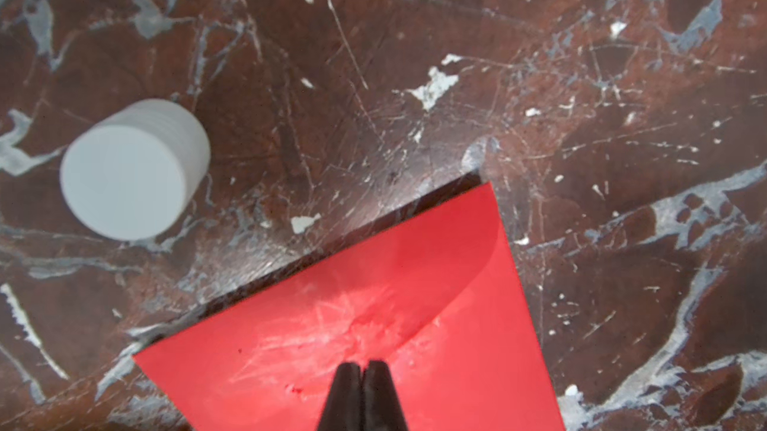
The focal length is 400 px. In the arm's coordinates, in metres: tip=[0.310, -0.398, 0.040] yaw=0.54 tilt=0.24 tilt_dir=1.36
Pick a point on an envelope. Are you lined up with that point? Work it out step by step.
Envelope: pixel (414, 300)
Going straight down, the gripper lands at: (348, 309)
Error right in the picture ≈ 0.020 m
Error up in the picture ≈ 0.001 m
Picture right, in the arm's axes = (cos(yaw), sin(yaw)) = (cos(0.54), sin(0.54)) = (0.858, 0.514)
Picture up, in the arm's axes = (-sin(yaw), cos(yaw)) = (-0.514, 0.858)
Move = error right × picture right + error up × picture up = 0.020 × (0.858, 0.514) + 0.001 × (-0.514, 0.858) = (0.017, 0.011) m
New position = tip + move = (0.310, -0.398) + (0.017, 0.011) = (0.327, -0.387) m
Distance to move = √(0.017² + 0.011²) = 0.02025 m
Lined up (within 0.02 m)? 0.02025 ≥ 0.02, so no
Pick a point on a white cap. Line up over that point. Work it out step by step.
White cap: pixel (134, 167)
Going straight down, the gripper lands at: (348, 309)
Error right in the picture ≈ -0.045 m
Error up in the picture ≈ 0.051 m
Picture right, in the arm's axes = (cos(yaw), sin(yaw)) = (cos(0.54), sin(0.54)) = (0.858, 0.514)
Picture up, in the arm's axes = (-sin(yaw), cos(yaw)) = (-0.514, 0.858)
Move = error right × picture right + error up × picture up = -0.045 × (0.858, 0.514) + 0.051 × (-0.514, 0.858) = (-0.065, 0.021) m
New position = tip + move = (0.310, -0.398) + (-0.065, 0.021) = (0.245, -0.377) m
Distance to move = √((-0.065)² + 0.021²) = 0.068 m
Lined up before moving (within 0.02 m)? 0.068 ≥ 0.02, so no
